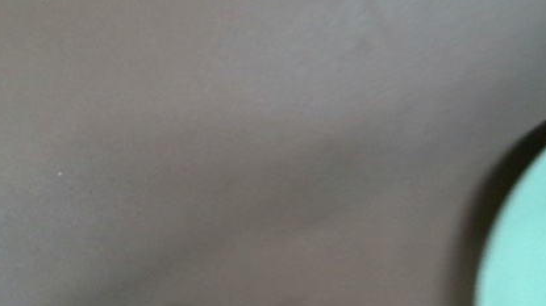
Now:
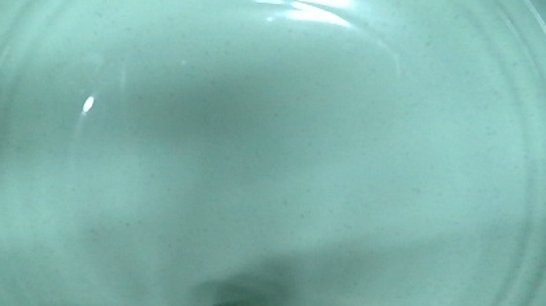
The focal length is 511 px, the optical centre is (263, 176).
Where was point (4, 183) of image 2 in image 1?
[515, 301]
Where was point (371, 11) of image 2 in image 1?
out of view
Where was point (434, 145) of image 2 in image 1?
out of view
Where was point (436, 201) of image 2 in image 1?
out of view
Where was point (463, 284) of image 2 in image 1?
out of view
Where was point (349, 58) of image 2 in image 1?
out of view
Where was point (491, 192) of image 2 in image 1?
out of view
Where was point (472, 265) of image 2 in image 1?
out of view
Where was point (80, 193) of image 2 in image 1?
out of view
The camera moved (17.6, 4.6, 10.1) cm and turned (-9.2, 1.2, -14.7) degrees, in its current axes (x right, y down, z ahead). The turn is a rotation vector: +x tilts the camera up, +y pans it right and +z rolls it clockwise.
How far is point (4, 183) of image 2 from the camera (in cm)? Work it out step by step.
Match in image 1: (515, 301)
Lens distortion: small
Corrected for the turn = (515, 301) rotated by (9.2, -1.2, 14.7) degrees = (466, 272)
Disparity in x = 466 - 4 = 462 px
Pixels from centre = 466 - 263 = 203 px
Depth = (focal length * move right - pixels from centre * move ahead) / disparity = (511 * 17.6 - 203 * 10.1) / 462 = (8993.6 - 2050.3) / 462 = 6943.3 / 462 = 15.0 cm
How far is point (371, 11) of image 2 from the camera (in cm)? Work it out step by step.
Match in image 1: out of view, so can't triangulate
Depth by eye ≈ 13.2 cm
